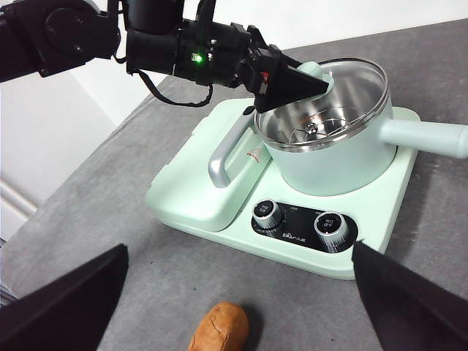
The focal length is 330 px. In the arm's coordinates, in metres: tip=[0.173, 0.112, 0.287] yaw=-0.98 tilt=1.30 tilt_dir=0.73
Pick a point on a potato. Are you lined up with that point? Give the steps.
Potato: at (221, 330)
Where the gripper would land if lowered vertically: below the image
Gap right in the image ≈ -0.130 m
Gap up in the image ≈ 0.093 m
Image right, in the arm's axes = (cos(yaw), sin(yaw)) = (cos(-0.98), sin(-0.98)) = (0.557, -0.830)
Image up, in the arm's axes = (-sin(yaw), cos(yaw)) = (0.830, 0.557)
Move = gap right · image right + gap up · image up = -0.130 · (0.557, -0.830) + 0.093 · (0.830, 0.557) = (0.005, 0.160) m
Goal = tip + move = (0.173, 0.112) + (0.005, 0.160) = (0.178, 0.272) m
Distance to move = √(0.005² + 0.160²) = 0.160 m
Lined up (within 0.02 m)? 0.160 ≥ 0.02, so no
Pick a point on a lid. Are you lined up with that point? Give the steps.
Lid: at (308, 124)
Where the gripper would land if lowered vertically: below the image
Gap right in the image ≈ 0.026 m
Gap up in the image ≈ 0.294 m
Image right, in the arm's axes = (cos(yaw), sin(yaw)) = (cos(-0.98), sin(-0.98)) = (0.557, -0.830)
Image up, in the arm's axes = (-sin(yaw), cos(yaw)) = (0.830, 0.557)
Move = gap right · image right + gap up · image up = 0.026 · (0.557, -0.830) + 0.294 · (0.830, 0.557) = (0.259, 0.142) m
Goal = tip + move = (0.173, 0.112) + (0.259, 0.142) = (0.432, 0.254) m
Distance to move = √(0.259² + 0.142²) = 0.295 m
Lined up (within 0.02 m)? 0.295 ≥ 0.02, so no
